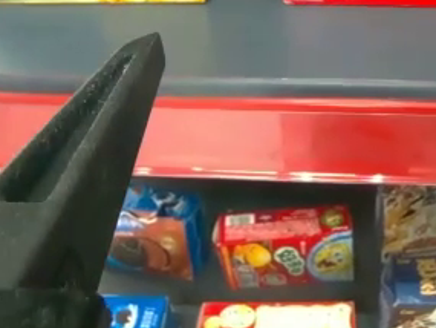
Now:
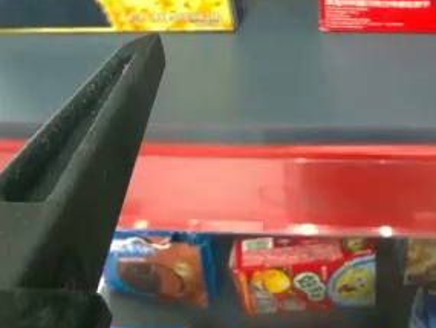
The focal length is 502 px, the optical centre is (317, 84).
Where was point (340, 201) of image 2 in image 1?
[291, 150]
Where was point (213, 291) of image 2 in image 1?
[198, 263]
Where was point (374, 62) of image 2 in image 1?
[330, 30]
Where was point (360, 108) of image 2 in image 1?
[312, 68]
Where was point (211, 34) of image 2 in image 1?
[186, 5]
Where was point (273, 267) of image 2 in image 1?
[254, 241]
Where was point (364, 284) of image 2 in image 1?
[342, 259]
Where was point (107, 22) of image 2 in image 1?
out of view
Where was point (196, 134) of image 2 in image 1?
[164, 88]
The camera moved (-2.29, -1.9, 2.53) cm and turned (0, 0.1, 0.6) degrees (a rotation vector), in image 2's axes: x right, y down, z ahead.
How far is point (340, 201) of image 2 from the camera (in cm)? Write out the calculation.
In image 1: (291, 150)
Lens distortion: small
With the camera's turn undone = (291, 150) rotated by (0, -0.1, -0.6) degrees = (291, 150)
Shift in y = 150 - 201 = -51 px
Pixels from centre = 150 - 84 = 66 px
Depth = (focal length * move down - pixels from centre * move ahead) / shift = (502 * (-1.9) - 66 * 2.53) / (-51) = (-953.8 - 166.98) / (-51) = -1120.78 / (-51) = 22.0 cm
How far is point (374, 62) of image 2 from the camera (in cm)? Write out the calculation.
In image 1: (330, 30)
Lens distortion: small
With the camera's turn undone = (330, 30) rotated by (0, -0.1, -0.6) degrees = (329, 30)
Shift in x = 329 - 374 = -45 px
Pixels from centre = 329 - 317 = 12 px
Depth = (focal length * move right - pixels from centre * move ahead) / shift = (502 * (-2.29) - 12 * 2.53) / (-45) = (-1149.58 - 30.36) / (-45) = -1179.94 / (-45) = 26.2 cm
